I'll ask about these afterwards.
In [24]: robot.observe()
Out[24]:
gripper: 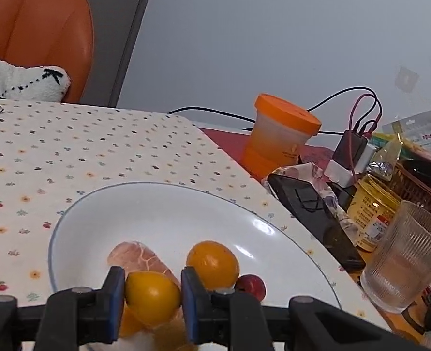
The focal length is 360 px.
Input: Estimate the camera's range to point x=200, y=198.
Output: 31.0 cm.
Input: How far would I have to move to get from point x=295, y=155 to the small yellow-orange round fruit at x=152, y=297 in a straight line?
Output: 41.7 cm.
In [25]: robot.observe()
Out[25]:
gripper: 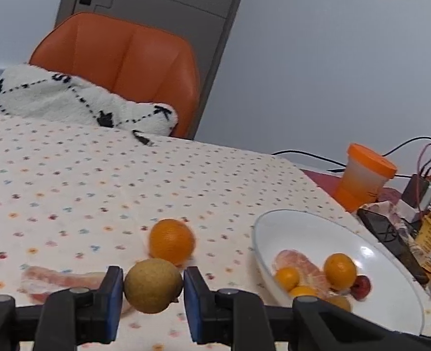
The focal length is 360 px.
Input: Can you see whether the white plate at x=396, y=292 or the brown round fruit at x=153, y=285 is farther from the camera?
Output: The white plate.
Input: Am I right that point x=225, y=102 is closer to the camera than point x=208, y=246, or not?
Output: No.
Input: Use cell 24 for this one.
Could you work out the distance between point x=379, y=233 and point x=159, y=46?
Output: 138.4 cm.
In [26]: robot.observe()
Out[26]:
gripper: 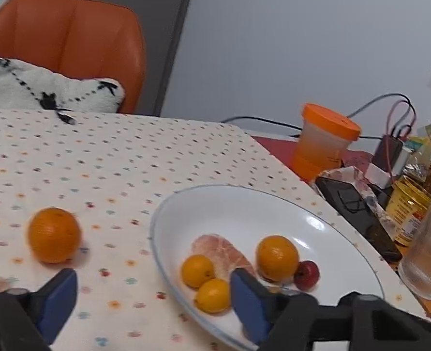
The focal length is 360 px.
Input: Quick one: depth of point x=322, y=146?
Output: 53.9 cm.
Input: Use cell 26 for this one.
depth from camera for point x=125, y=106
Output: 85.0 cm.
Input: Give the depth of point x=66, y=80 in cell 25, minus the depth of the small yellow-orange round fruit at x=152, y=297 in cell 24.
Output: 67.9 cm.
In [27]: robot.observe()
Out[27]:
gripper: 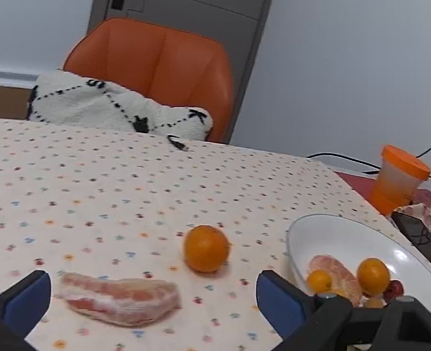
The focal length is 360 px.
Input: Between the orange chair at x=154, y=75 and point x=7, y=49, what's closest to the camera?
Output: The orange chair at x=154, y=75.
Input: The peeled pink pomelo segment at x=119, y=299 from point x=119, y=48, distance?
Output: 86.5 cm.
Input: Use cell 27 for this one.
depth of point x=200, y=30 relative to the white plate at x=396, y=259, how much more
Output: 132.8 cm.
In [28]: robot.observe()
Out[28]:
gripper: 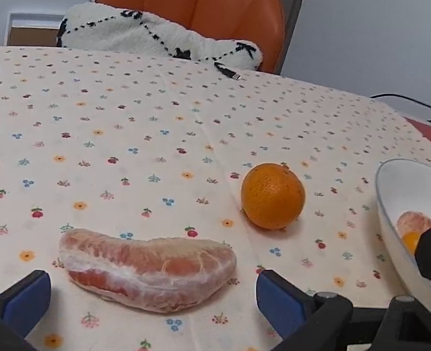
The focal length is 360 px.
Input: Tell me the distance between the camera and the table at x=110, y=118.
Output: 29.0 cm.
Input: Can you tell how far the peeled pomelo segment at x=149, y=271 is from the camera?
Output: 15.1 cm.
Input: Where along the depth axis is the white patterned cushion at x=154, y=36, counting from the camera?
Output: 75.4 cm.
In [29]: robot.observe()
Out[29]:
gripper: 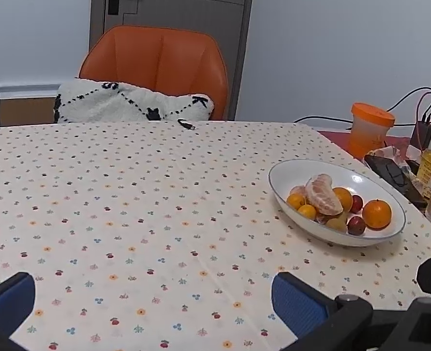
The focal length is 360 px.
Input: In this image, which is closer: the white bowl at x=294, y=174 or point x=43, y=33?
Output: The white bowl at x=294, y=174.
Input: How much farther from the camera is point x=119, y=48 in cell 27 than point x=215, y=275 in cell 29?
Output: 59.1 cm.
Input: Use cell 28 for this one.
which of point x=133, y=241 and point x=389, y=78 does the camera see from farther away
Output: Point x=389, y=78.
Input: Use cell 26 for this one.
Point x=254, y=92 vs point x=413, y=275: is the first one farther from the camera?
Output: Yes.
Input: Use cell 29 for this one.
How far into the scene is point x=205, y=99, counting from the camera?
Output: 107.2 cm.
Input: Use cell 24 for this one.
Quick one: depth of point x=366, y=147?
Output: 66.0 cm.
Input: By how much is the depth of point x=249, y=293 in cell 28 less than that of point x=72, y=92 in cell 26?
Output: 60.8 cm.
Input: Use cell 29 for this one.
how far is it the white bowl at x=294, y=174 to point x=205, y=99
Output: 59.8 cm.
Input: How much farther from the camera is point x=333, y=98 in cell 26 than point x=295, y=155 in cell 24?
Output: 54.0 cm.
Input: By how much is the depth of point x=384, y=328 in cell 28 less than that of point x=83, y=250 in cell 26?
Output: 18.5 cm.
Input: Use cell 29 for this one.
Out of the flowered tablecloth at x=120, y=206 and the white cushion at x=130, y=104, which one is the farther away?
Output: The white cushion.
